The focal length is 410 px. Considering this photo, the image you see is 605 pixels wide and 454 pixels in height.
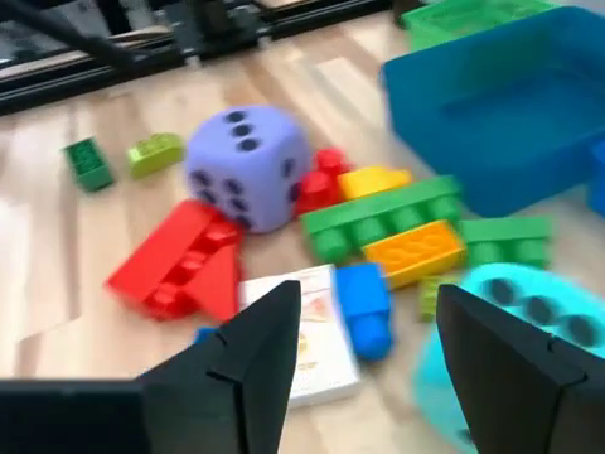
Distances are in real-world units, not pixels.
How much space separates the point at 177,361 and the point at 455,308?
59mm

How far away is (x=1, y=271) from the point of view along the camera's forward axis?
0.369m

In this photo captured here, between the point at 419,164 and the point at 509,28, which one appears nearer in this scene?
the point at 419,164

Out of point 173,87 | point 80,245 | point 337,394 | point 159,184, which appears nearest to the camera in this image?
point 337,394

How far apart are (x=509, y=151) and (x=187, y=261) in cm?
31.3

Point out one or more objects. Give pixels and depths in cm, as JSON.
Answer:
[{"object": "card", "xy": [311, 333], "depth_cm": 26.8}]

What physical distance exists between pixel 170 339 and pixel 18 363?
0.361 feet

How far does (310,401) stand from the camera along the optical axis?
0.817ft

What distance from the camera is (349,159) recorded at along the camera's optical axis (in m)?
0.411

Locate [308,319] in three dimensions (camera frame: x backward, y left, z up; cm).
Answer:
(-27.5, -0.4, -6.2)

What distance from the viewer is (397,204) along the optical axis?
1.046 ft

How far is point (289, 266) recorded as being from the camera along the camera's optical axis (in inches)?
13.00

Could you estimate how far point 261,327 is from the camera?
0.078 meters

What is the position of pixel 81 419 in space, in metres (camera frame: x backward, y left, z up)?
(-0.037, 0.019, -0.017)

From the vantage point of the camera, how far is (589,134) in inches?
11.56

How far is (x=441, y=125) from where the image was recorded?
12.98 inches

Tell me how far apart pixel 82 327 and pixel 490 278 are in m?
0.290

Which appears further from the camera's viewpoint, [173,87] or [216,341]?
[173,87]
